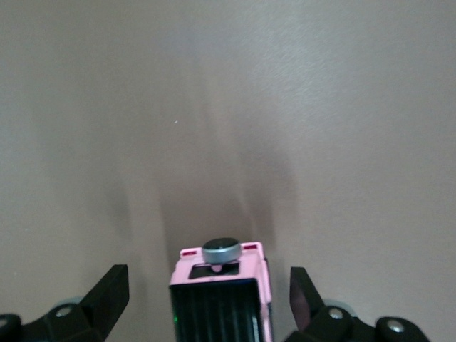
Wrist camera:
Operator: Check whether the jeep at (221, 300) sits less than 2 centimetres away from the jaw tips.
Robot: no
